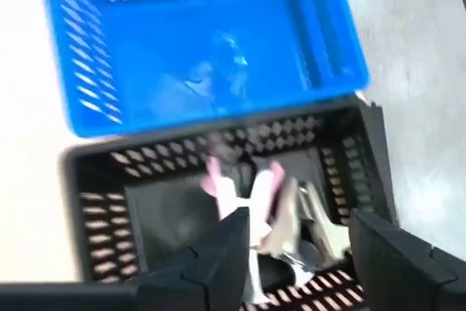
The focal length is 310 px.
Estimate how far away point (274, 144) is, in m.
0.190
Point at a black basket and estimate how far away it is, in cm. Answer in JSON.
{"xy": [135, 174], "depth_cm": 17.1}
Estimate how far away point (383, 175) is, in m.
0.168
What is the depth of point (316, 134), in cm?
19.5
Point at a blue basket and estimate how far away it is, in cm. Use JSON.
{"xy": [171, 62], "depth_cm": 20.1}
